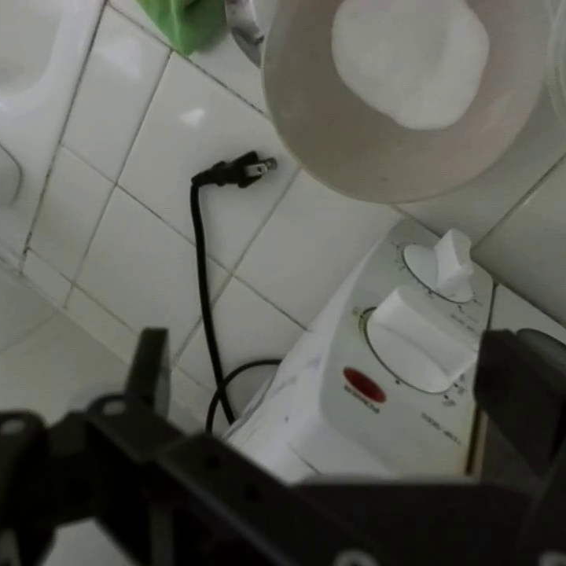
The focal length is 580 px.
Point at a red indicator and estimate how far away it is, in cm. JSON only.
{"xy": [364, 386], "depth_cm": 20.1}
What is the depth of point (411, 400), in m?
0.20
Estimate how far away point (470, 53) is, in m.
0.28
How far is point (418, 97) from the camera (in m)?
0.30
